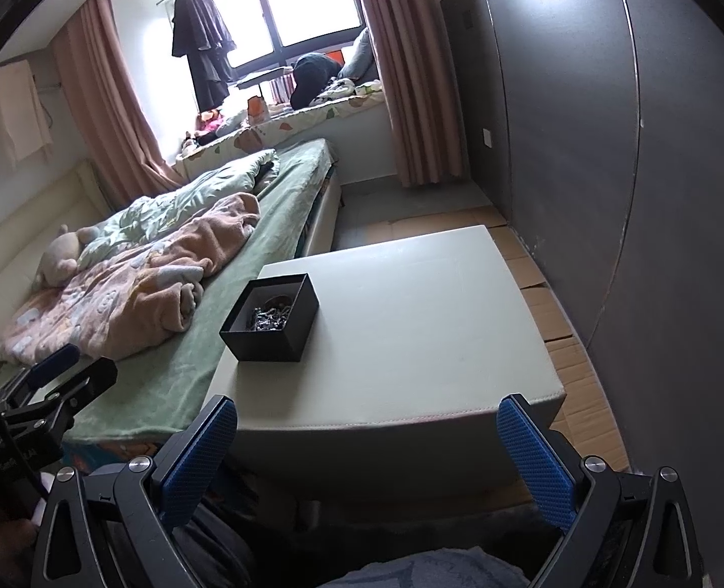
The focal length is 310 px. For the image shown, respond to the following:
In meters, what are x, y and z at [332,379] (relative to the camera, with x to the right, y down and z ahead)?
(-0.035, 0.101, 0.357)

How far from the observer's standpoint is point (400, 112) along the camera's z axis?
4.861 feet

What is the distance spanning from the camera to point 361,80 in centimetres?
164.0

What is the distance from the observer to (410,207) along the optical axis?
5.454 feet

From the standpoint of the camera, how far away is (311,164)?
1.257 meters

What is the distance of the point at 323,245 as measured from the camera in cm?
119.5

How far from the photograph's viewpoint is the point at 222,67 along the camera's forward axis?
5.760 feet

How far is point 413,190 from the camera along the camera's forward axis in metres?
1.825

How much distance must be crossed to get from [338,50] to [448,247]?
2478 mm

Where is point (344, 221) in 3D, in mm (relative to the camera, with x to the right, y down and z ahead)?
(-100, -408, 1712)

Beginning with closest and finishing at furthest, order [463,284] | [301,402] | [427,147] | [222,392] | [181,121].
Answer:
[301,402]
[222,392]
[463,284]
[427,147]
[181,121]

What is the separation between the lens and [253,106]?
1667mm

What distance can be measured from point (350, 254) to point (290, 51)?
258.5 centimetres

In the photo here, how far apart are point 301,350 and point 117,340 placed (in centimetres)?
41.0

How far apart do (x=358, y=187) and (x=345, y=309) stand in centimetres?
163.1

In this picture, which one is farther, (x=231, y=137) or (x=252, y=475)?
(x=231, y=137)

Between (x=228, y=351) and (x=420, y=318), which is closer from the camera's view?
(x=420, y=318)
